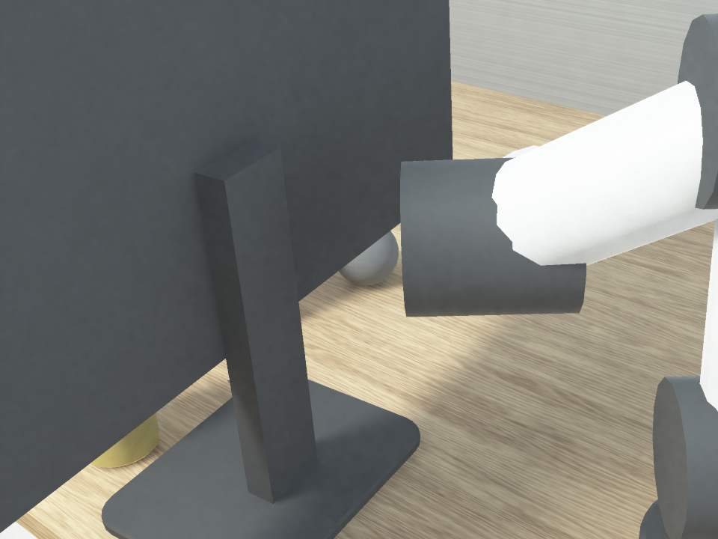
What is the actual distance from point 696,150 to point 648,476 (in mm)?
334

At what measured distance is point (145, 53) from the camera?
589mm

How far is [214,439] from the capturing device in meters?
0.84

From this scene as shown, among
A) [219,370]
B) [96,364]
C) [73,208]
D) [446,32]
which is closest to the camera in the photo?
[73,208]

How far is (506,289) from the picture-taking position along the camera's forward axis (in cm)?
62.7

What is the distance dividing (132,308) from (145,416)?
0.263 ft

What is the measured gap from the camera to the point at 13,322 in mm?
560

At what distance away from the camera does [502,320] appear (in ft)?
3.20

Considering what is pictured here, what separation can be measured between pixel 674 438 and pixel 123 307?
0.34 m

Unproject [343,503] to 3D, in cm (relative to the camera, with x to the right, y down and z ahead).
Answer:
(-1.1, 17.5, 76.7)

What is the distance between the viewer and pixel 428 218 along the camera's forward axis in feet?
2.03

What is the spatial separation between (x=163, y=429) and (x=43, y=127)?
1.280 ft

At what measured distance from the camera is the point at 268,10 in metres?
0.67

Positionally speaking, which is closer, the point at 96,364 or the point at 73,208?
the point at 73,208

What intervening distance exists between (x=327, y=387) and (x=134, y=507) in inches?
7.74

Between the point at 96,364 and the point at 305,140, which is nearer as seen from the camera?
the point at 96,364

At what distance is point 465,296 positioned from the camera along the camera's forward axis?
2.076 feet

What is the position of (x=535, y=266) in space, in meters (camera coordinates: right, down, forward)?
(0.106, -0.002, 0.616)

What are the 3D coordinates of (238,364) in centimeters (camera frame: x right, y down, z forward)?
(-8.4, 6.6, 71.5)

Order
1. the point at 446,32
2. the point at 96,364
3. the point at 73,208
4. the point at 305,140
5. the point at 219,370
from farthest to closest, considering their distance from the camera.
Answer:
the point at 219,370
the point at 446,32
the point at 305,140
the point at 96,364
the point at 73,208

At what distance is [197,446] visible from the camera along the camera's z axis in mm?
835

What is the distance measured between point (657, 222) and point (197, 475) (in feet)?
1.38

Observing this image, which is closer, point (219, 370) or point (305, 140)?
point (305, 140)
